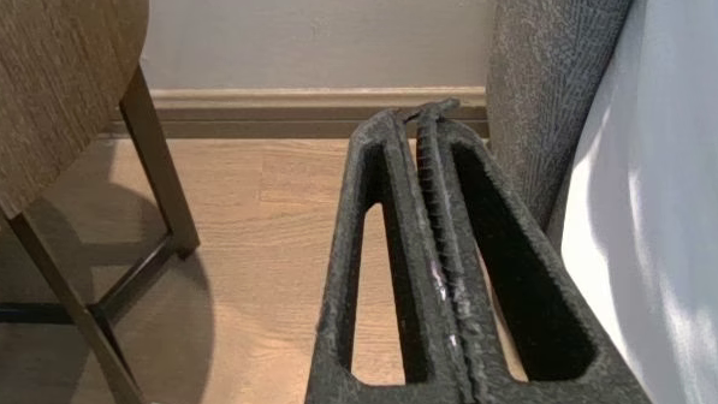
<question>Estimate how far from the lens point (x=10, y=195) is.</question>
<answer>Around 14.6 inches.</answer>
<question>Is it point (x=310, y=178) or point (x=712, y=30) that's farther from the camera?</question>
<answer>Point (x=310, y=178) sits farther back.</answer>
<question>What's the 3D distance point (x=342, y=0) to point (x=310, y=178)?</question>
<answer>About 8.7 inches, straight-line.</answer>
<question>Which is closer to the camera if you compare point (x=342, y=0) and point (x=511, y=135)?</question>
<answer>Point (x=511, y=135), I think.</answer>
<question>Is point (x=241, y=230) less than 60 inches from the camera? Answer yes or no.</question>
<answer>Yes</answer>
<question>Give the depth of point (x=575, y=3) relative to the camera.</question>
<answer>It's roughly 16.1 inches from the lens.</answer>
